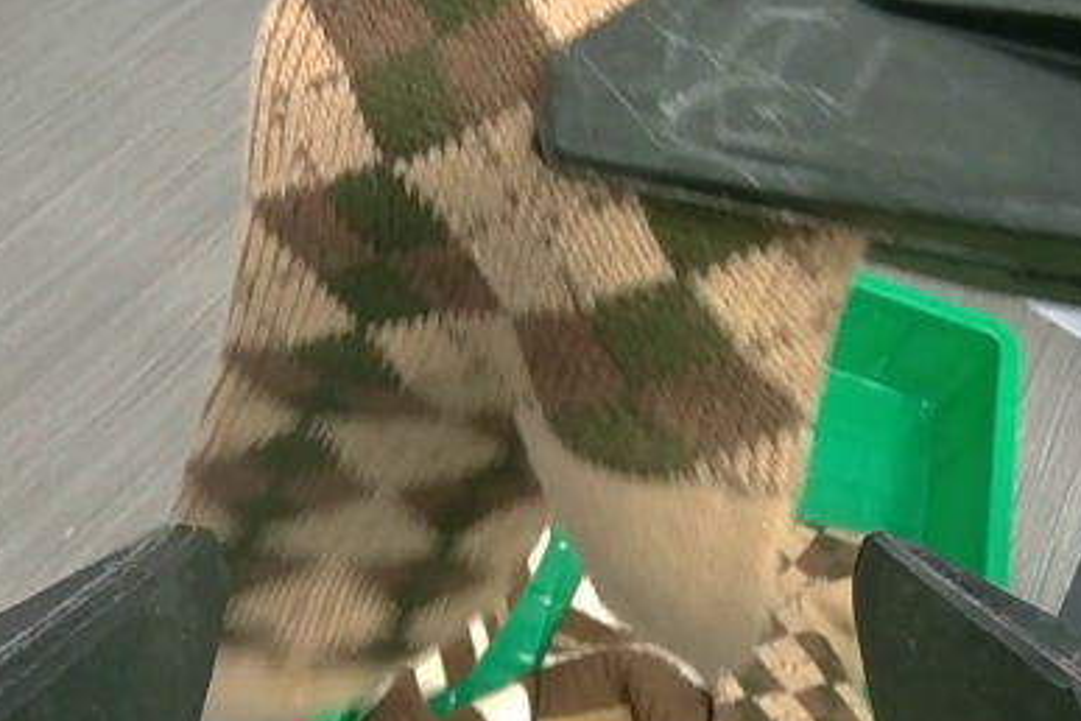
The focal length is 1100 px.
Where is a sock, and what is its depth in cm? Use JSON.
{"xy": [465, 328], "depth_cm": 13.9}
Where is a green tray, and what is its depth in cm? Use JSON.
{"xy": [912, 459], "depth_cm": 54.4}
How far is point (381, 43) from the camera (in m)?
0.12
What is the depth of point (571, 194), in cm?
12.2
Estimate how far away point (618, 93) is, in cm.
11.5
